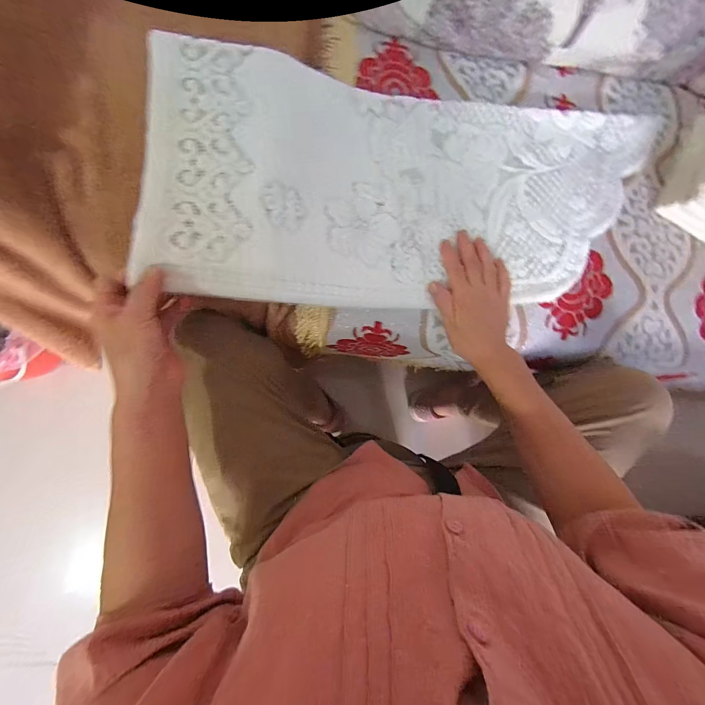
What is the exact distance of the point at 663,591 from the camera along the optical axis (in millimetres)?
207

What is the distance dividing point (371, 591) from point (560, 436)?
27.8 cm

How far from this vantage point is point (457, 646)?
0.552ft

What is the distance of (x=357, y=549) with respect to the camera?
235 millimetres

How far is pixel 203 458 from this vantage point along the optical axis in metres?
0.409

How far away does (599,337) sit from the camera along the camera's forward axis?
0.502 metres

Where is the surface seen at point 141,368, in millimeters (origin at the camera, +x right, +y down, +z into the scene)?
(-191, 15, 288)

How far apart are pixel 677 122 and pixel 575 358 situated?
1.506 feet

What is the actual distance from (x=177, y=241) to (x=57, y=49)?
0.243 m

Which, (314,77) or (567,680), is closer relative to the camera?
(567,680)

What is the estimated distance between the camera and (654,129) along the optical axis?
1.746ft

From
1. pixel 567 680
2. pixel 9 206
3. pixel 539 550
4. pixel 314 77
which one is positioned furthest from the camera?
pixel 314 77

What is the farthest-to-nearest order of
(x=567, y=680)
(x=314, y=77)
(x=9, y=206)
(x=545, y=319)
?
1. (x=545, y=319)
2. (x=314, y=77)
3. (x=9, y=206)
4. (x=567, y=680)

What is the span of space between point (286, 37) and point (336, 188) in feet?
0.678

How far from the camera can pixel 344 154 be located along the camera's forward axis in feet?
1.432

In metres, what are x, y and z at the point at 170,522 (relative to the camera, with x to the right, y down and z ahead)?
(-0.168, 0.157, 0.294)

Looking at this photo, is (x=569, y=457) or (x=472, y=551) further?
(x=569, y=457)

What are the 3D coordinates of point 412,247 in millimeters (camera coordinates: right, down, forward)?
(84, -146, 443)

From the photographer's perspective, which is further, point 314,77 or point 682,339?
point 682,339

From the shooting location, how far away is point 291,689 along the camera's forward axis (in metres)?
0.164

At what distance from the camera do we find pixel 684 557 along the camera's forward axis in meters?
0.228

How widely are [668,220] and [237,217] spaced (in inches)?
26.39

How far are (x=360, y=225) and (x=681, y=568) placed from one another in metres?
0.442
